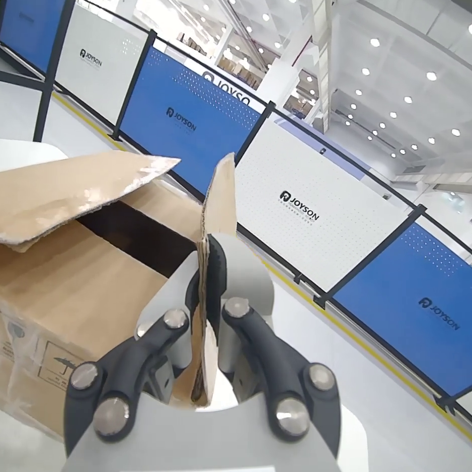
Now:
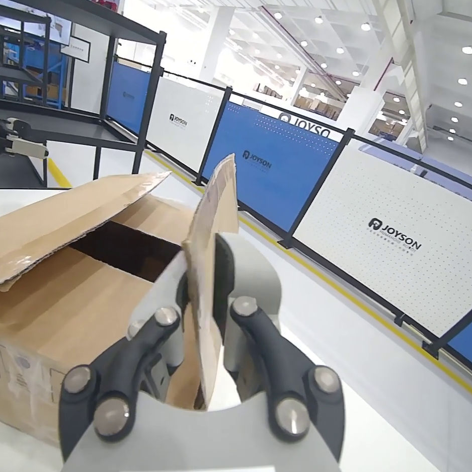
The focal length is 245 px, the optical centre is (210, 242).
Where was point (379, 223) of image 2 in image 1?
[288, 195]
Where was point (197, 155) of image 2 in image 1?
[114, 105]
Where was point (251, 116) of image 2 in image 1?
[174, 68]
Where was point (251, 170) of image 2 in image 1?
[175, 129]
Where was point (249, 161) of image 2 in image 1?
[173, 119]
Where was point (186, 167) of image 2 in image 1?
[100, 116]
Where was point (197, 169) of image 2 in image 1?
[113, 121]
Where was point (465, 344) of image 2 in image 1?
[345, 297]
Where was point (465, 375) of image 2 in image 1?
[341, 317]
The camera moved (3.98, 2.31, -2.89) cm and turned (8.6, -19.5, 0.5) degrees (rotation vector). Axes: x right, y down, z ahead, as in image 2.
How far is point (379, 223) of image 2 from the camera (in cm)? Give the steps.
In image 1: (288, 195)
Lens distortion: too large to triangulate
Depth ≈ 195.7 cm
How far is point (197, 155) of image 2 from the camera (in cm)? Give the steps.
In image 1: (114, 105)
Lens distortion: too large to triangulate
Depth ≈ 316.9 cm
